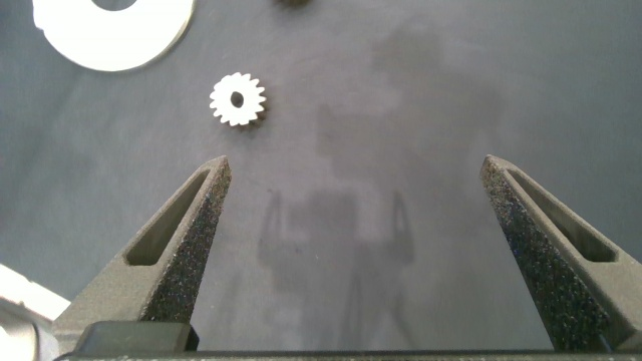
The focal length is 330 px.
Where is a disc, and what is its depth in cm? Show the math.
Pixel: (150, 36)
Opposite edges: (45, 36), (180, 36)
Apparent size = 180 - 45 = 135 px
Actual size ≈ 11.7 cm
Distance = focal length × actual size / apparent size = 330 × 11.7 / 135 = 28.6 cm
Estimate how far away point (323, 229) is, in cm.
28.5
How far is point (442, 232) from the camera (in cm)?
28.3
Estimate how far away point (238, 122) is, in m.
0.264
